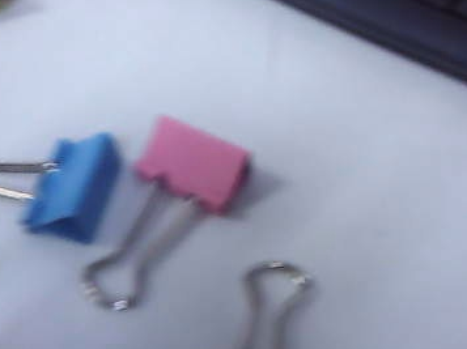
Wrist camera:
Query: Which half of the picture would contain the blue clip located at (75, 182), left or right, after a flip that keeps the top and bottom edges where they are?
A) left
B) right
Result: B
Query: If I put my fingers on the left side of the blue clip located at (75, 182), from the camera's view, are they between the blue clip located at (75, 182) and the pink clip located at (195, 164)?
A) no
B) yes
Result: A
